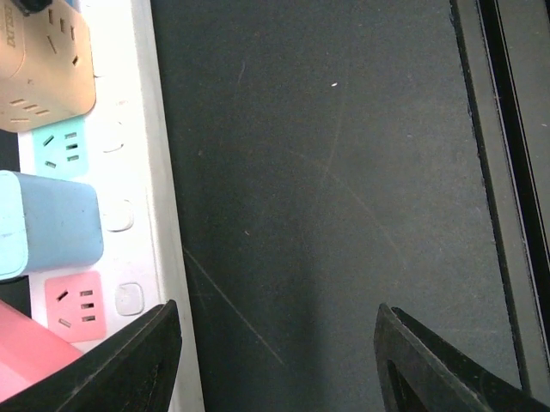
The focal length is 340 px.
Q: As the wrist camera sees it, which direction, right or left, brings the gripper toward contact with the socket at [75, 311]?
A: left
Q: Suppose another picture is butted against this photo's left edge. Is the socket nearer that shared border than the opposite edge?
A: yes
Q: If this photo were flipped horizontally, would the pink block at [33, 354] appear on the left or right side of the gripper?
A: right
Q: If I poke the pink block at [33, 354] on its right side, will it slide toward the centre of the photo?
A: no
